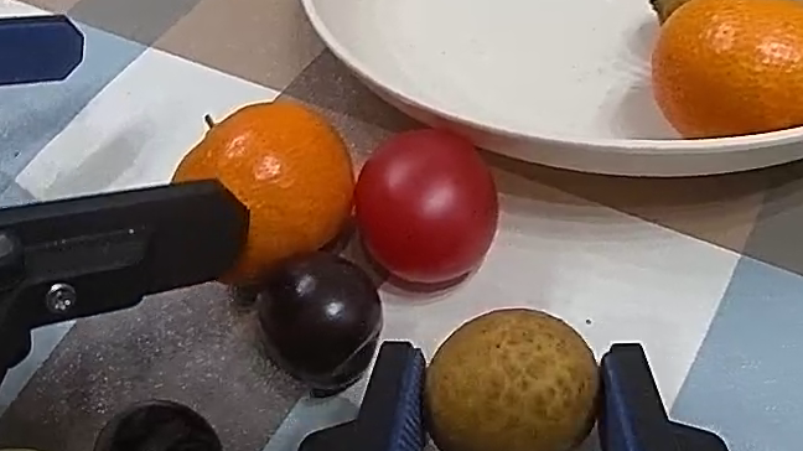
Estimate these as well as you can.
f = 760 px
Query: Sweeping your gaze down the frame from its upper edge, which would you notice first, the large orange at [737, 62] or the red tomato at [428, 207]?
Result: the large orange
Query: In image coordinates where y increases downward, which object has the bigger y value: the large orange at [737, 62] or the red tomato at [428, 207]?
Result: the red tomato
